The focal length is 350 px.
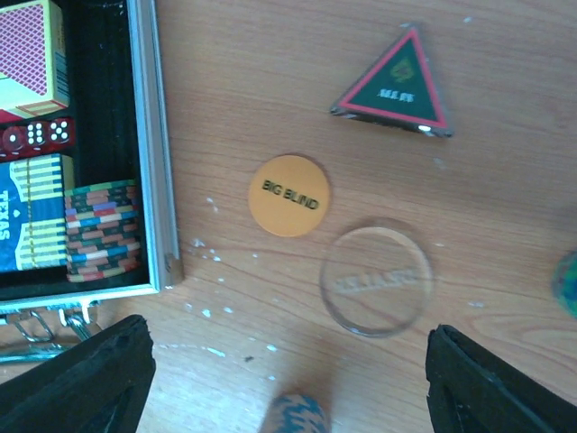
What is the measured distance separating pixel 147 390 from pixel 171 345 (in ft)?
0.45

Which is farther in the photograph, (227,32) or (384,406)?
(227,32)

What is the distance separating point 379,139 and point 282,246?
3.35 inches

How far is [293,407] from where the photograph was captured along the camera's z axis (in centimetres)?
19.2

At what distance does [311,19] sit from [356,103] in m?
0.07

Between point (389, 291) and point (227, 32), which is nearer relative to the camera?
point (389, 291)

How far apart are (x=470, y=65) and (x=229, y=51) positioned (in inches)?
5.72

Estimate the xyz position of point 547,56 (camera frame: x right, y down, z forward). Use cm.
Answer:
(14.6, -8.9, 19.6)

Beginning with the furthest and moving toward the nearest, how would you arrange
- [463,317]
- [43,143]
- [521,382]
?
[43,143], [463,317], [521,382]

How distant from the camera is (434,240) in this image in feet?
0.66

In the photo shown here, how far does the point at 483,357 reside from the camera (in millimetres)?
71

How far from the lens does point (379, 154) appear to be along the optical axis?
207 mm

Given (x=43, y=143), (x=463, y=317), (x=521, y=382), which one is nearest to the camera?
(x=521, y=382)

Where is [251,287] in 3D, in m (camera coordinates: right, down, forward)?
(-0.022, 0.044, 0.213)

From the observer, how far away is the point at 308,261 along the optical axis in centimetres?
20.9

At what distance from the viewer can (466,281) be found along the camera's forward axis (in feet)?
0.64

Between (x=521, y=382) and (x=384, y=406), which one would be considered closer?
(x=521, y=382)

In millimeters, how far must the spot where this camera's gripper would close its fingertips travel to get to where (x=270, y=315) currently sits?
119

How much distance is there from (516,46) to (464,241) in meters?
0.12

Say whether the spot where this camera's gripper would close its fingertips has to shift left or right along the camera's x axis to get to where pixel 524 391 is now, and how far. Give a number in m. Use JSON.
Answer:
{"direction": "right", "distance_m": 0.039}

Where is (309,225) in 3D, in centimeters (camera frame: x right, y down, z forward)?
(1.3, 0.7, 20.9)

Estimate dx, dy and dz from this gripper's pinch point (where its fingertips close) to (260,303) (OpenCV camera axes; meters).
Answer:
(-0.018, 0.021, 0.116)

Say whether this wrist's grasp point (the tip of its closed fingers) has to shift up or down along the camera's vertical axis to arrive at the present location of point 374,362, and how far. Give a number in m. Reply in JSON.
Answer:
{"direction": "down", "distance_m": 0.052}

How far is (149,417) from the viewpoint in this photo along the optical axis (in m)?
0.22

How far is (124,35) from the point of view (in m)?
0.23

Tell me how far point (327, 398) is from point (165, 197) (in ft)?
0.50

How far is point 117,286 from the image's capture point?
188 mm
